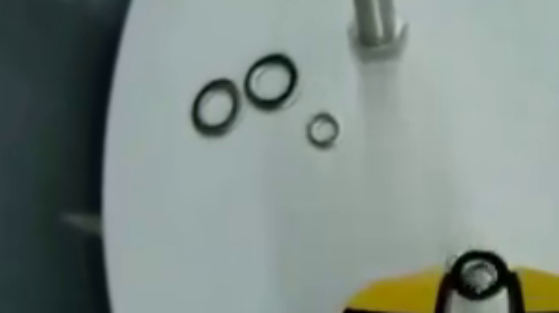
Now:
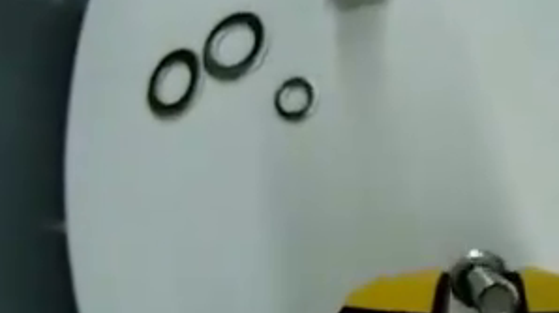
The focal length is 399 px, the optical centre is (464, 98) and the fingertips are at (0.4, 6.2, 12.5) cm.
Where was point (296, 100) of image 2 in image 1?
[325, 132]
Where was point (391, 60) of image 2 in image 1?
[404, 105]
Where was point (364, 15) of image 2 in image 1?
[382, 68]
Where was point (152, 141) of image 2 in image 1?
[193, 157]
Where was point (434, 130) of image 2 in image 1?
[434, 162]
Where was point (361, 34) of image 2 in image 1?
[379, 83]
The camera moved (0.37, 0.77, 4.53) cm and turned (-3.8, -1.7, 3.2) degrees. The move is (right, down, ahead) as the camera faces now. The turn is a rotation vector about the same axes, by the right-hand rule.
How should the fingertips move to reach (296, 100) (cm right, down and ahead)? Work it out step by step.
In image 1: (325, 132)
Lens distortion: small
Without the rotation = (325, 132) rotated by (3.8, 1.7, -3.2) degrees = (340, 113)
Parallax in x = 340 − 296 = 44 px
Pixels from centre = 340 − 464 = -124 px
Depth = (focal length × move right − pixels from centre × move ahead) / parallax = (399 × 0.37 − (-124) × 4.53) / 44 = (147.63 − (-561.72)) / 44 = 709.35 / 44 = 16.1 cm
Right of the camera ≈ -7.2 cm
Down from the camera ≈ 0.1 cm
From the fingertips = (right, down, depth) − fingertips = (-7.2, 0.1, 16.1) − (0.4, 6.2, 12.5) = (-7.6, -6.1, 3.6) cm
Would the fingertips close on that exact spot? no
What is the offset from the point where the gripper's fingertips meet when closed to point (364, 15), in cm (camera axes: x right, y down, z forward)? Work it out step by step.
In image 1: (382, 68)
Lens distortion: small
Without the rotation = (382, 68) rotated by (3.8, 1.7, -3.2) degrees = (391, 46)
Parallax in y = 46 − 15 = 31 px
Pixels from centre = 46 − 98 = -52 px
Depth = (focal length × move down − pixels from centre × move ahead) / parallax = (399 × 0.77 − (-52) × 4.53) / 31 = (307.23 − (-235.56)) / 31 = 542.79 / 31 = 17.5 cm
Right of the camera ≈ -4.6 cm
Down from the camera ≈ -3.8 cm
From the fingertips = (right, down, depth) − fingertips = (-4.6, -3.8, 17.5) − (0.4, 6.2, 12.5) = (-5.0, -10.0, 5.0) cm
Would the fingertips close on that exact spot? no
